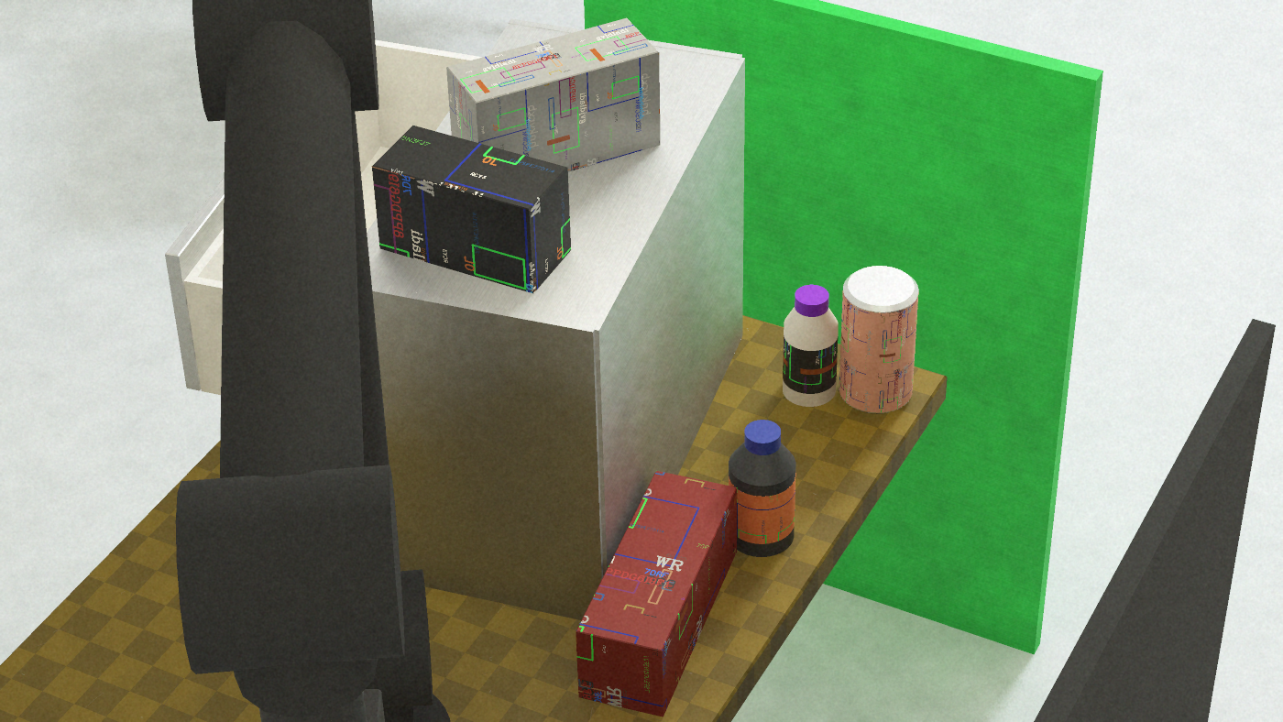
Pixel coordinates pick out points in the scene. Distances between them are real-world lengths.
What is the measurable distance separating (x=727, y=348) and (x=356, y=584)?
1.088 metres

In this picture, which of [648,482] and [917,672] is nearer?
[648,482]

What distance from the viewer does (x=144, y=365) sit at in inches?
136.78

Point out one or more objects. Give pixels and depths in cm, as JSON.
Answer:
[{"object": "box", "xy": [473, 208], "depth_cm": 196.7}]

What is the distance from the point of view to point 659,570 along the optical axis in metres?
2.085

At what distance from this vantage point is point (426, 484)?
2107 mm

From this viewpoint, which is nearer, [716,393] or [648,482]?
[648,482]

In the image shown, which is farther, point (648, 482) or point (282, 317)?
point (648, 482)

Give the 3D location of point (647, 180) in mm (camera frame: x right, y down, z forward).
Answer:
(5, -145, 2106)

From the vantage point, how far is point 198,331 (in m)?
2.100

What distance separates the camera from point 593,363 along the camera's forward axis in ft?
6.469

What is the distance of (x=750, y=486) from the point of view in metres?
2.157

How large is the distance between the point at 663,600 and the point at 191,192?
189.7cm

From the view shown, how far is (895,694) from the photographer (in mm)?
2983

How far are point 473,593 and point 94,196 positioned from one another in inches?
70.40

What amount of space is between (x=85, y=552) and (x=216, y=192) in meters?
1.182

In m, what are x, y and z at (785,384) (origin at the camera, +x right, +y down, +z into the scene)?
(0.130, 0.021, 2.357)

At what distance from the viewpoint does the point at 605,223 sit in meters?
2.062
